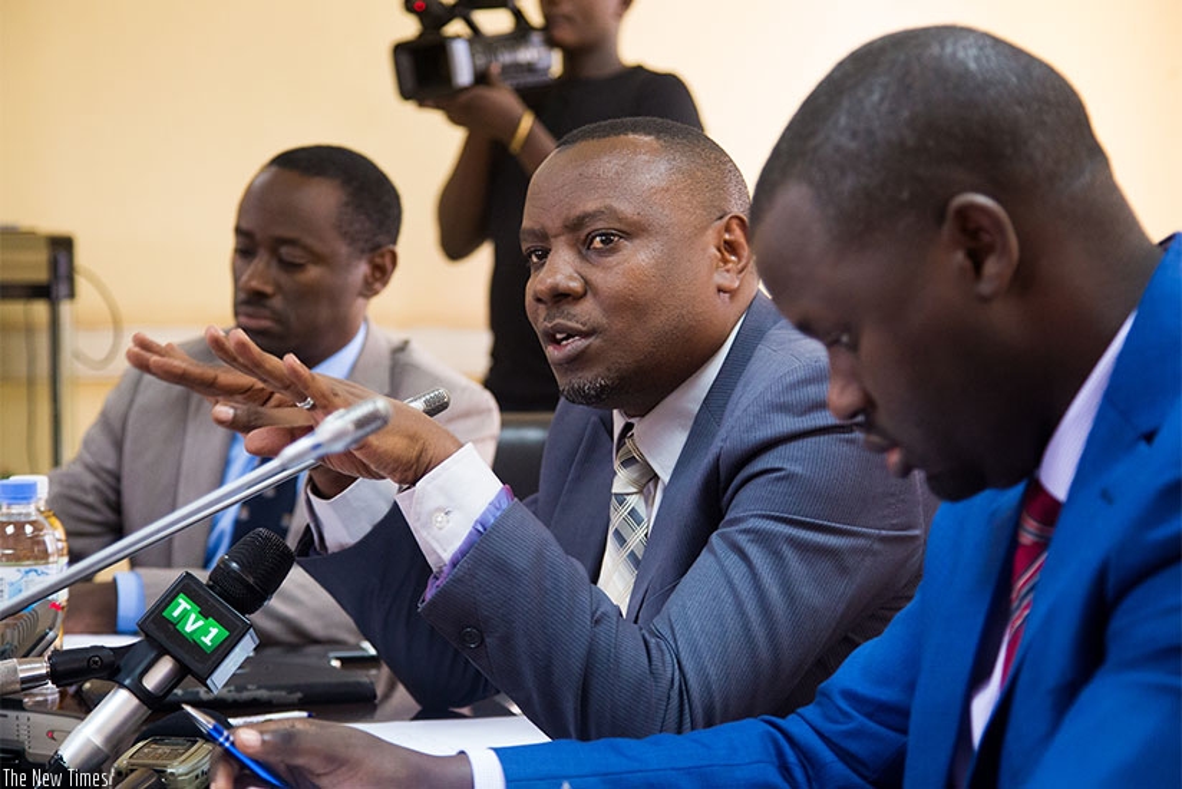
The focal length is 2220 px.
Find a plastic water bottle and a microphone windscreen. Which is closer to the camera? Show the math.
Plastic water bottle: at (60, 541), depth ≈ 229.8 cm
Microphone windscreen: at (251, 570), depth ≈ 164.3 cm
Compare the depths: 164.3 < 229.8
Answer: microphone windscreen
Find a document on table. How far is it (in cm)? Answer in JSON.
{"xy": [456, 733], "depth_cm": 194.8}
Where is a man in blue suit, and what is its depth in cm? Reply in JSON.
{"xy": [710, 497], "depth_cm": 200.6}
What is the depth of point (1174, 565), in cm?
135.2
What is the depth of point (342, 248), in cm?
291.5
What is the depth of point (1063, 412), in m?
1.48
